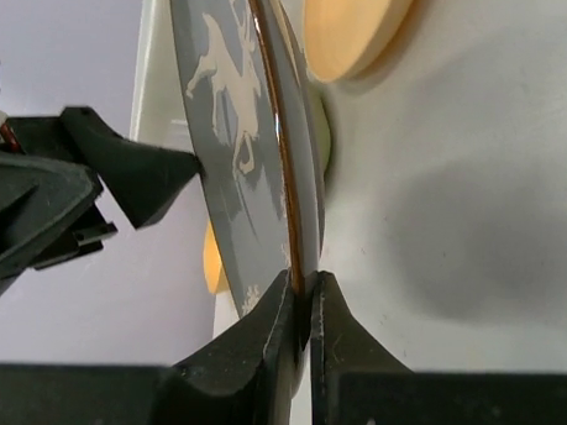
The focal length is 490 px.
(1) How far is the surface at <87, 232> from where the picture was taken in mm? Roughly is fine. Spell it out.
Solution: Three hundred twenty-eight millimetres
(2) depth from camera for the surface at <381, 99>
(in mm) Roughly is fine. Spell it out.
Solution: Three hundred sixty-four millimetres
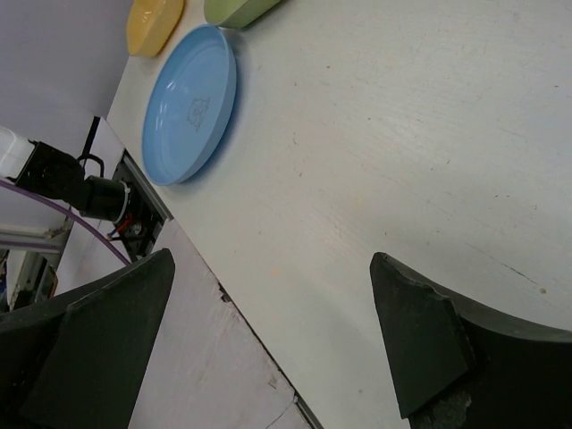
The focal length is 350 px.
(3) How far is the surface at <470, 236> from where the picture was taken in mm? Roughly is fine. Spell it out.
Solution: One hundred ninety-two millimetres
(4) depth from camera for the surface at <439, 345>
(in mm) Roughly is fine. Spell it out.
Solution: Eighty-four millimetres
